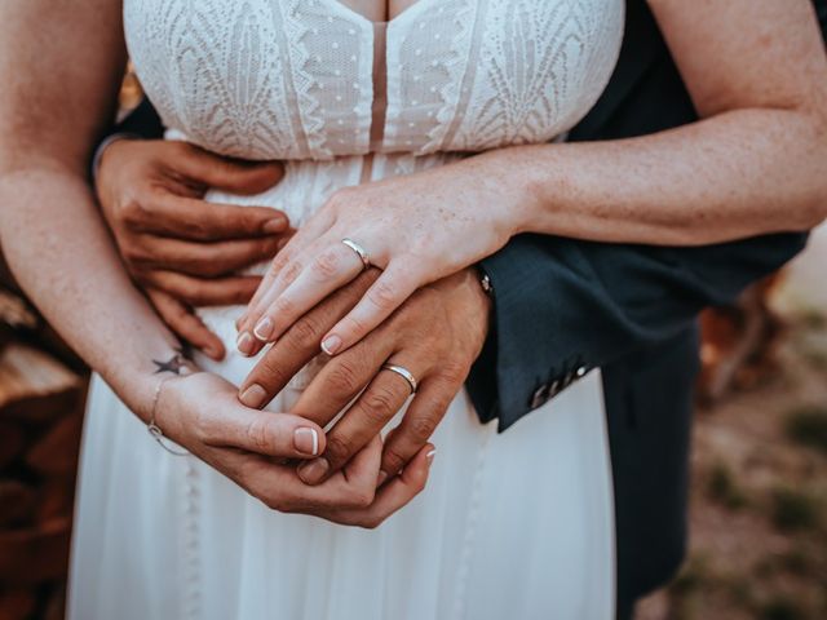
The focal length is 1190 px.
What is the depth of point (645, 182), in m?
0.74
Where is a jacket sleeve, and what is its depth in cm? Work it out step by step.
Pixel: (597, 309)
Opposite edges: (471, 373), (801, 234)
Size in the image = sqrt((801 - 471)**2 + (373 - 234)**2) = 358 px
Actual size ~ 23.0 cm
Depth = focal length * actual size / size in the image = 1190 * 23.0 / 358 = 76.5 cm
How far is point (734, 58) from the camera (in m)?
0.72
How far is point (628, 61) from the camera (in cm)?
79.3
